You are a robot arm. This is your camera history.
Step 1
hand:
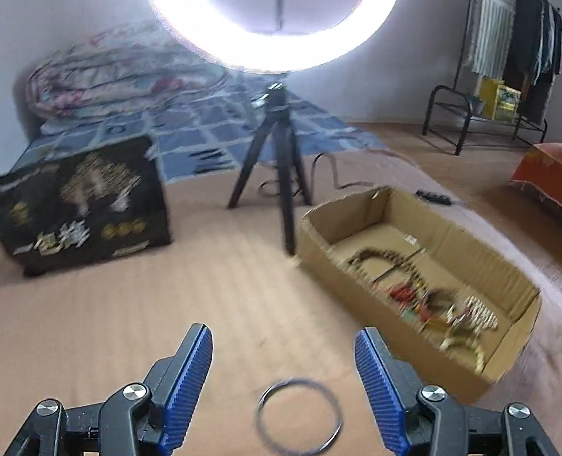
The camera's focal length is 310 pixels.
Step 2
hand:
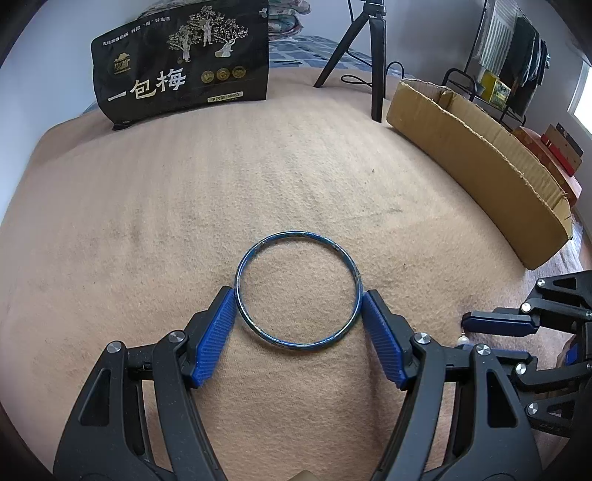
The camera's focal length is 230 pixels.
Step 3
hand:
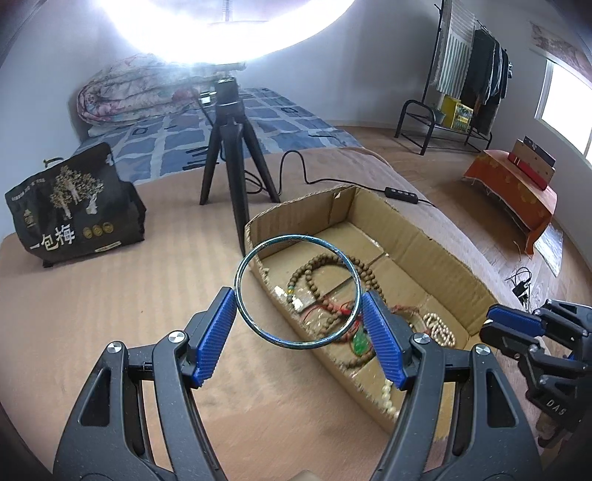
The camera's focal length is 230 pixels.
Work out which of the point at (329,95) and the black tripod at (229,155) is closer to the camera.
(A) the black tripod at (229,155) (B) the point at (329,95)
(A)

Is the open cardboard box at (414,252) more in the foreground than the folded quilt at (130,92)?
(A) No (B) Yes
(B)

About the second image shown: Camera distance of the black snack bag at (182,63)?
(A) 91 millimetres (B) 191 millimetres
(B)

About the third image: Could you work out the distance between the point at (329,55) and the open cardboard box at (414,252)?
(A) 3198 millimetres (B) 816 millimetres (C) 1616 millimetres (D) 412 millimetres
(C)

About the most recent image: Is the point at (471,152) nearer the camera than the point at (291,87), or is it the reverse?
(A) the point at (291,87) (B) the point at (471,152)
(A)

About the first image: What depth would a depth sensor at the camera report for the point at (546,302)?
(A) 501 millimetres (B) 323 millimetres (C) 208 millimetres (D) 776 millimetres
(B)

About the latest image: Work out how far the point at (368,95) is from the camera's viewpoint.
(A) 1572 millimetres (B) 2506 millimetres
(A)

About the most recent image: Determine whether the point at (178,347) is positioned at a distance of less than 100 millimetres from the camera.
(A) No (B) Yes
(B)

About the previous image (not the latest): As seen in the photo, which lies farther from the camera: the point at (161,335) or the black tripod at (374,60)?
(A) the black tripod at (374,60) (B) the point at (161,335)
(A)

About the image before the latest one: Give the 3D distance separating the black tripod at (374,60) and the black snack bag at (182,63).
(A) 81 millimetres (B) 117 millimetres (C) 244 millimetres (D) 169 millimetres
(C)

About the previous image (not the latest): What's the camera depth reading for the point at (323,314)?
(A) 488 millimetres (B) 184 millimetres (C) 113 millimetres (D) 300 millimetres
(C)

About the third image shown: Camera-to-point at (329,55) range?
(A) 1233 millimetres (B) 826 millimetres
(A)

